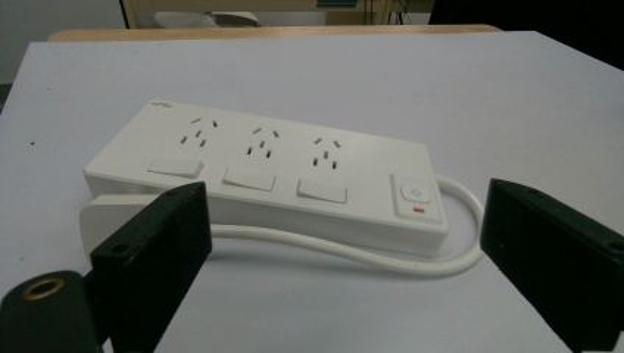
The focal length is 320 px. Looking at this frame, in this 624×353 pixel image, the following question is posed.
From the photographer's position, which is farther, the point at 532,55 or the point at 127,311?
the point at 532,55

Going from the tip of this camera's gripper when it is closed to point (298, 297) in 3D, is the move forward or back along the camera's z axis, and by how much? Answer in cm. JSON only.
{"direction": "forward", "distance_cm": 5.4}

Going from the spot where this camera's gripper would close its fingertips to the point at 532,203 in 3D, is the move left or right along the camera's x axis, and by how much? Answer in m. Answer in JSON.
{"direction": "right", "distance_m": 0.045}

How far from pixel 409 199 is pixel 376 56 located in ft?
0.943

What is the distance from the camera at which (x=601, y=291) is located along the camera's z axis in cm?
6.2

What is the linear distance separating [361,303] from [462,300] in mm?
59

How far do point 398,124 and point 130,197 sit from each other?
0.769 feet

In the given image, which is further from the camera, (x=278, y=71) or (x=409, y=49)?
(x=409, y=49)

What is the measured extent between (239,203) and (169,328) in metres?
0.070

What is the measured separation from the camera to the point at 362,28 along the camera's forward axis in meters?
0.560

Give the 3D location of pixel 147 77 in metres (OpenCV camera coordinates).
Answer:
(-0.161, -0.098, 0.311)

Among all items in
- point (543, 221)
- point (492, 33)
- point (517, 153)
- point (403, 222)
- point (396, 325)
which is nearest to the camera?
point (543, 221)

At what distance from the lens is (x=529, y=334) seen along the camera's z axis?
167 millimetres

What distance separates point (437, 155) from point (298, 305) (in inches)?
7.25

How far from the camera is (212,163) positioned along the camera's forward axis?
0.648ft

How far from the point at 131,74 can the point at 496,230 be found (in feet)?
1.113

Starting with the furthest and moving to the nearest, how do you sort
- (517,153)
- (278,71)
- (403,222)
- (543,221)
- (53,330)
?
(278,71), (517,153), (403,222), (543,221), (53,330)

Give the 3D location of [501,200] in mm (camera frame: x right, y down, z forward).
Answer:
(53, 7, 89)

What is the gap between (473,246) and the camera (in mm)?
201

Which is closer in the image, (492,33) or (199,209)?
(199,209)

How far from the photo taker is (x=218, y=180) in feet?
0.616

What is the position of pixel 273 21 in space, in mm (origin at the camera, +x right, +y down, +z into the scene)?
(-256, -1015, 2076)

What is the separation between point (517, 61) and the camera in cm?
48.5

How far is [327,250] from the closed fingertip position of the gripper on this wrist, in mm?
68

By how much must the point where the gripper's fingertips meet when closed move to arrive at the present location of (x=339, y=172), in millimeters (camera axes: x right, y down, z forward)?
(8, -10, 94)

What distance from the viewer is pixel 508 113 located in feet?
1.157

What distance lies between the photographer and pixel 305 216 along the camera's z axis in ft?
0.604
